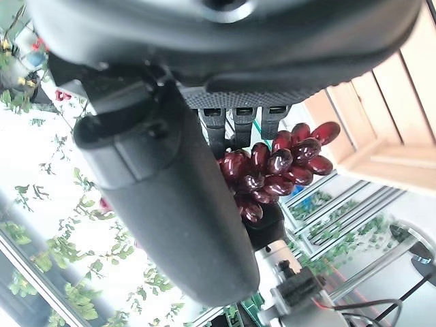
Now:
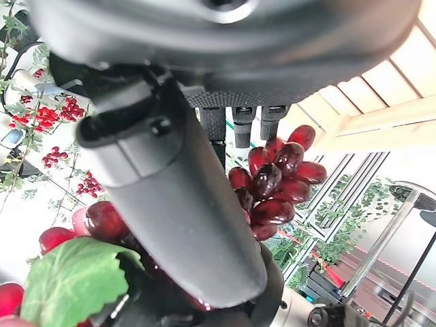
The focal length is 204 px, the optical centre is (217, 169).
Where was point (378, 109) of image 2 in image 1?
[422, 145]
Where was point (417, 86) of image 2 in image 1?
out of view
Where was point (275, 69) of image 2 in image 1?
on the gripper
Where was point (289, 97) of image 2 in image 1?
on the gripper
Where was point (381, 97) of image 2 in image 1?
[432, 132]
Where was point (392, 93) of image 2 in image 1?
out of view
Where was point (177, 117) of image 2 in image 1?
on the gripper
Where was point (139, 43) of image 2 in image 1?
on the gripper
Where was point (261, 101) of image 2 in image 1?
on the gripper
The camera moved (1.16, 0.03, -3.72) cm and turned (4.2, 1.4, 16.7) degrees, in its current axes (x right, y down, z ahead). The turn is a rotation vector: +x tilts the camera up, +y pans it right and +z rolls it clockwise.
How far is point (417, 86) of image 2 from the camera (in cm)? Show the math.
In image 1: out of view, so can't triangulate
Depth ≈ 35.8 cm
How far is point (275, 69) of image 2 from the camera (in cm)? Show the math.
In image 1: it moves with the camera, so can't triangulate
Depth ≈ 5.6 cm
